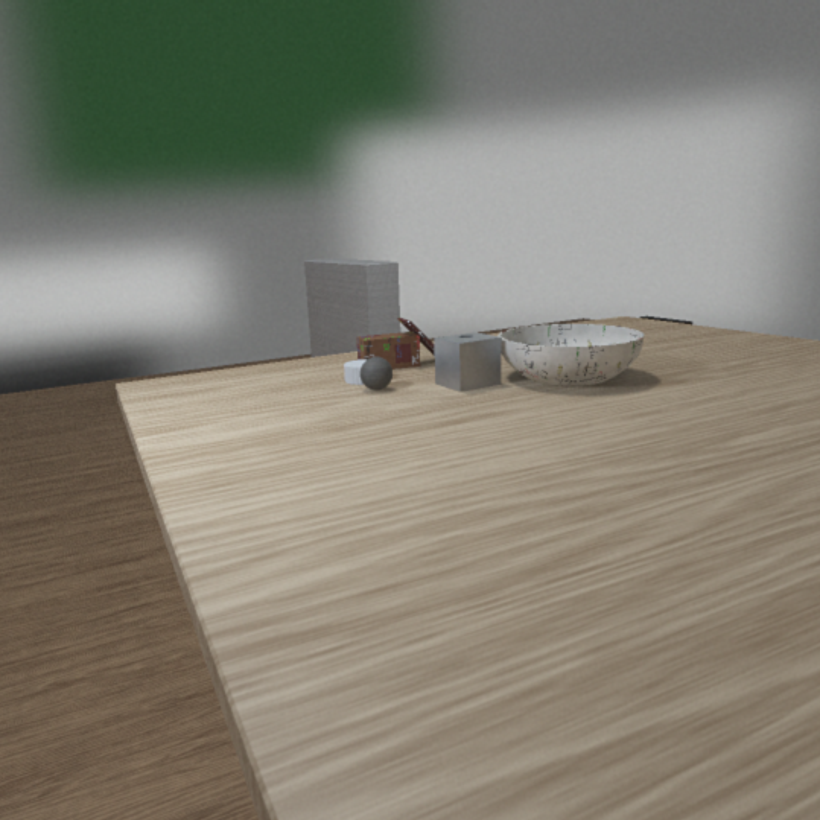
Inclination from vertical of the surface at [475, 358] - 0 degrees
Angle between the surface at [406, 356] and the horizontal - 90 degrees
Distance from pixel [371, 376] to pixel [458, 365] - 11 cm
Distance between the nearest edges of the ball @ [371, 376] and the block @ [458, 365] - 6 cm
